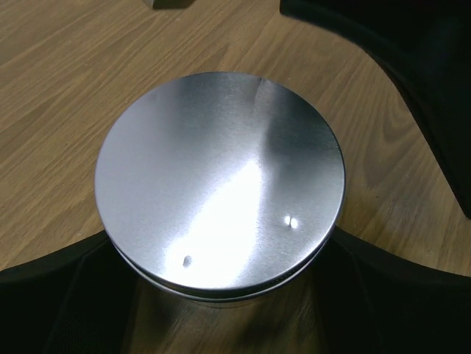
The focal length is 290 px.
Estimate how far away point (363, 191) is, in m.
0.161
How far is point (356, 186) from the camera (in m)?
0.163
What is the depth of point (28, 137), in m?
0.183
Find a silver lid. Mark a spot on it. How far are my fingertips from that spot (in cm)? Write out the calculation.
Where the fingertips would meet: at (225, 217), depth ≈ 14.9 cm
Silver lid: at (219, 175), depth ≈ 9.1 cm
Forward = object depth - fingertip depth = 9.1 - 14.9 = -5.8 cm
Right of the fingertips ≈ 0.1 cm
Down from the fingertips ≈ -2.0 cm
Distance = sqrt(forward^2 + right^2 + down^2) = sqrt((-5.8)^2 + 0.1^2 + (-2.0)^2) = 6.1 cm
